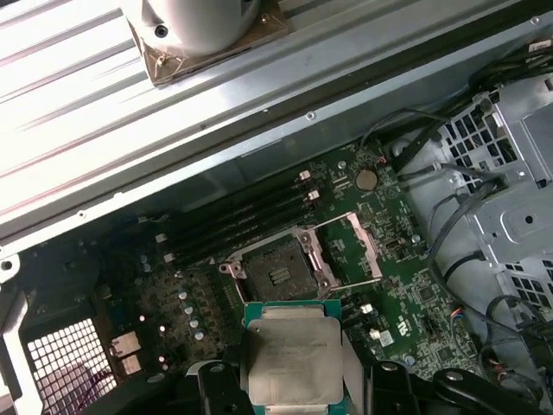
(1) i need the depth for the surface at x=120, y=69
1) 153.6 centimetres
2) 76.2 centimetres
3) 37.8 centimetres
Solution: 3)
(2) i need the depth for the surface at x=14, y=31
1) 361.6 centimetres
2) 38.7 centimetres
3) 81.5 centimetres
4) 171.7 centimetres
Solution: 2)
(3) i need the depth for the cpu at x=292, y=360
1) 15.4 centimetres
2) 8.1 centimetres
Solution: 1)
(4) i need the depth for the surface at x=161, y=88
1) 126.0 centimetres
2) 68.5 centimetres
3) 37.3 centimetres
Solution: 3)
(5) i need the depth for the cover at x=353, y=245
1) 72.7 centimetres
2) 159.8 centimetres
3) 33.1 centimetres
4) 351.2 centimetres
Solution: 3)
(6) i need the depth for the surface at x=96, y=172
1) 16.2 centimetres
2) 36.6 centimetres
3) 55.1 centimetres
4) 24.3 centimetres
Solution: 2)
